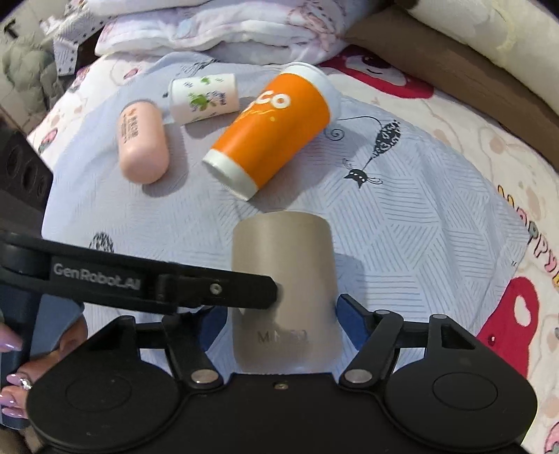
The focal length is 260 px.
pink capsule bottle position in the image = [142, 140]
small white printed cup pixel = [204, 94]
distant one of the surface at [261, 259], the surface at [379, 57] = The surface at [379, 57]
